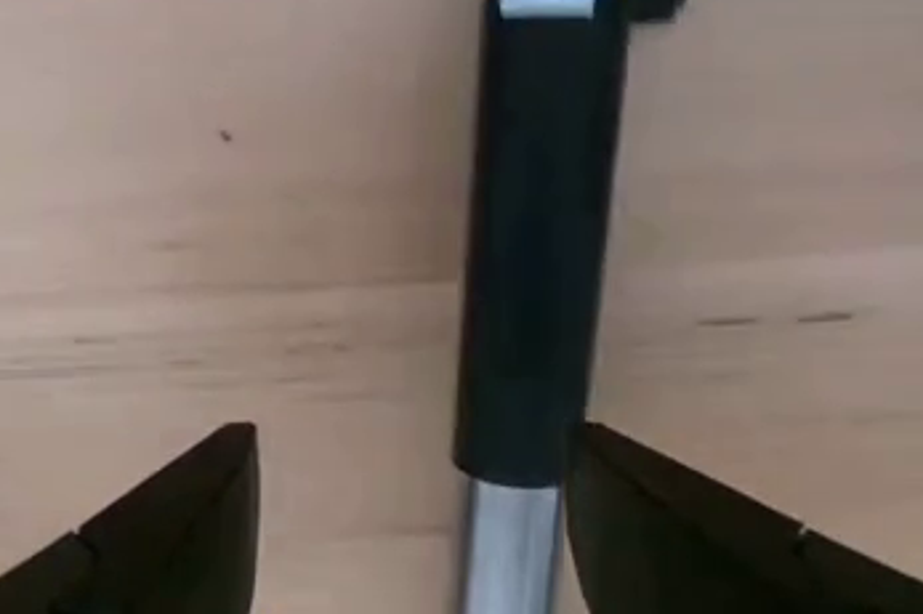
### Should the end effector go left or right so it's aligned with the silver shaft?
For the silver shaft, it's right.

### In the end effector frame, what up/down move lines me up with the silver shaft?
That's 3.9 centimeters down, gripper frame.

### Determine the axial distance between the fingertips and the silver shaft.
2.7 centimeters more.

